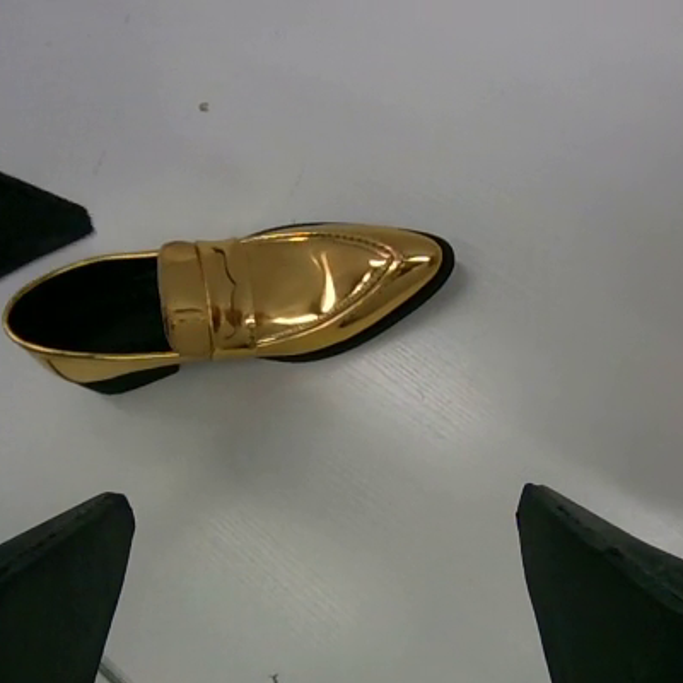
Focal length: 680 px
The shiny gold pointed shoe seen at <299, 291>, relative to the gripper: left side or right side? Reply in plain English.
For alignment with the shiny gold pointed shoe seen at <299, 291>, the direction of travel is left.
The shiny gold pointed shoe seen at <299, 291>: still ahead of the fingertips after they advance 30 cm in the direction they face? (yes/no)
no
